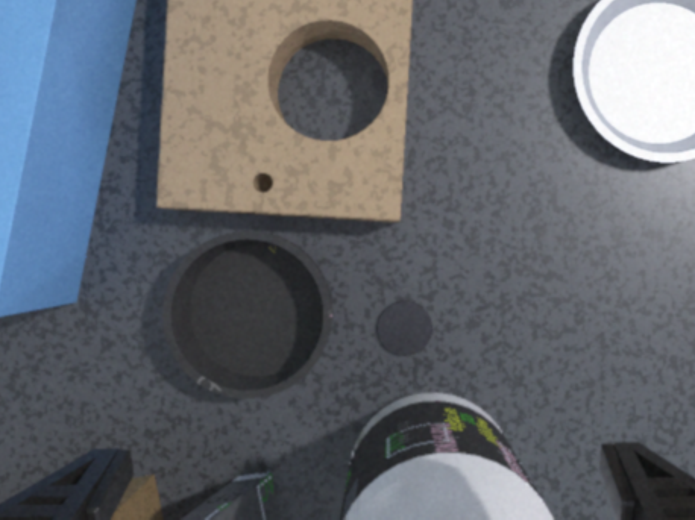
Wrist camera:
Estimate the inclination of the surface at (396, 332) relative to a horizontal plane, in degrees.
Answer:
~0 deg.
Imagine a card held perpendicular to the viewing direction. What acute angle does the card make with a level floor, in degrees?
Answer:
~3 deg.
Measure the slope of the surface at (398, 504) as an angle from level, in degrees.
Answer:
~61 deg.
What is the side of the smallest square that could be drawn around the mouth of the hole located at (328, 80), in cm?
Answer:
~3.9 cm.
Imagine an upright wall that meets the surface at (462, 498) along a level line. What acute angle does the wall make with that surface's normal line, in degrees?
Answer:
~61 deg.
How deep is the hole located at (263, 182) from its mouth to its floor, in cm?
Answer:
~1.2 cm.
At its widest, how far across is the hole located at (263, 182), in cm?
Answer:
~0.6 cm.
